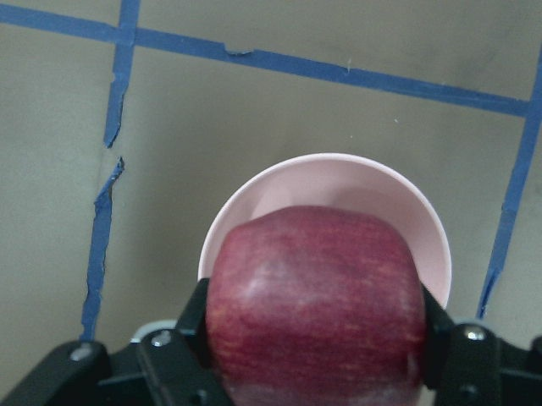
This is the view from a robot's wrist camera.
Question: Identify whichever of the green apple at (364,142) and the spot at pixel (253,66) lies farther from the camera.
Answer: Not in this picture.

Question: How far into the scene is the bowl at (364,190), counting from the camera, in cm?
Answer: 20.5cm.

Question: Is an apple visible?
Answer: Yes.

